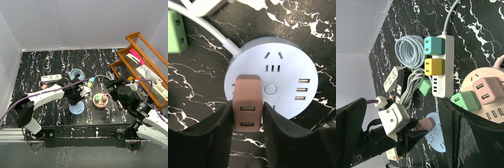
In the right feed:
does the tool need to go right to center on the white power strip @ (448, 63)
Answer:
Yes
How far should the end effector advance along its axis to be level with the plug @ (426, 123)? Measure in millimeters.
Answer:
~73 millimeters
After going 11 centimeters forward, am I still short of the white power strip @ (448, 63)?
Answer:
Yes
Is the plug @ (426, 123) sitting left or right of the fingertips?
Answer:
Right
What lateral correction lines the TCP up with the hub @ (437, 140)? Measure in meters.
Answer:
0.085 meters to the right
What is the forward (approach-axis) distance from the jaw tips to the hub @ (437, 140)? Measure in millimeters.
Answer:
~39 millimeters
